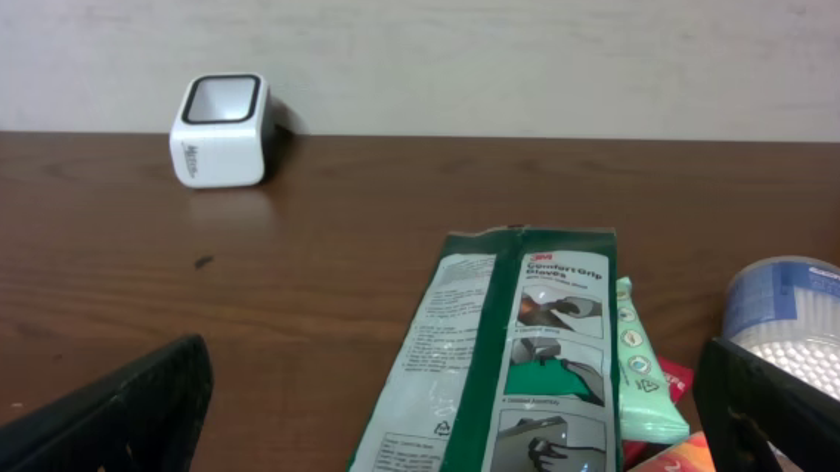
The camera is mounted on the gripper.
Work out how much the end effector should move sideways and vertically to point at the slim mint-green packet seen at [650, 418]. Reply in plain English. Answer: 4.2 inches to the right and 5.3 inches down, roughly.
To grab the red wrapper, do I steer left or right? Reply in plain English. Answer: My answer: right.
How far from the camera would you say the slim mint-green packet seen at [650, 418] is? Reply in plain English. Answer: 9.8 inches or so.
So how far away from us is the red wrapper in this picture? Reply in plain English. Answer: I'd estimate 11.4 inches.
